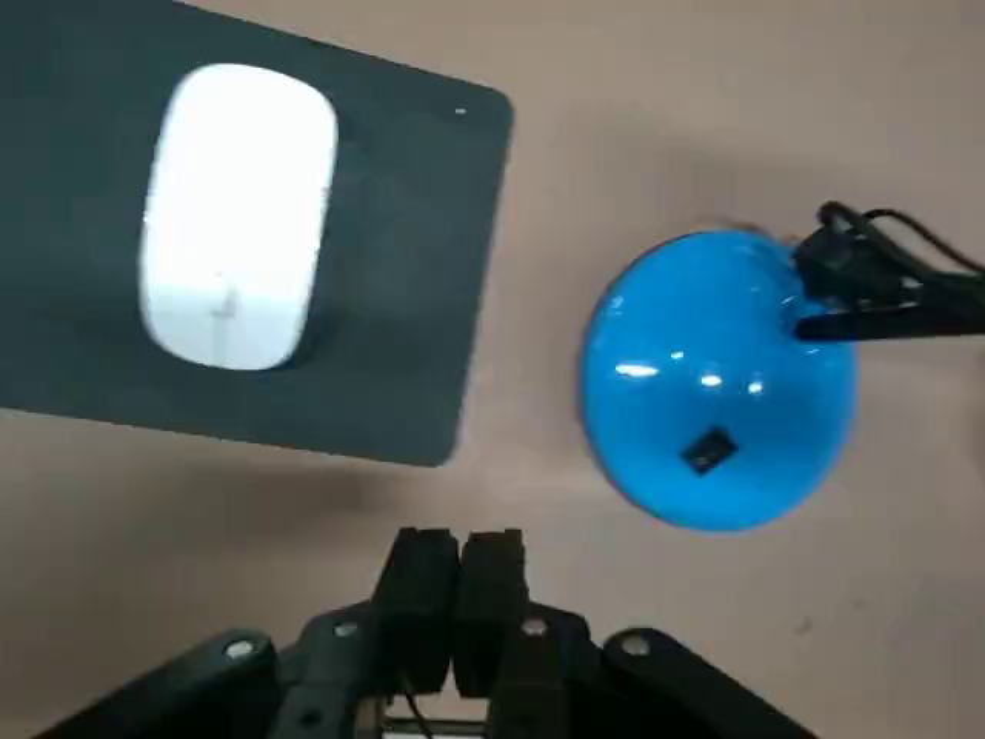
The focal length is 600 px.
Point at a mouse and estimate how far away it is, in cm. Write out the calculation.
Location: (237, 216)
Edge pixels: (206, 365), (262, 69)
Apparent size = sqrt((262 - 206)^2 + (365 - 69)^2) = 301 px
Physical size ≈ 11.3 cm
Depth = focal length * physical size / apparent size = 600 * 11.3 / 301 = 22.5 cm
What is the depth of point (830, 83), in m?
0.288
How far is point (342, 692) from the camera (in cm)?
8.2
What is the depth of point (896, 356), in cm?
30.2
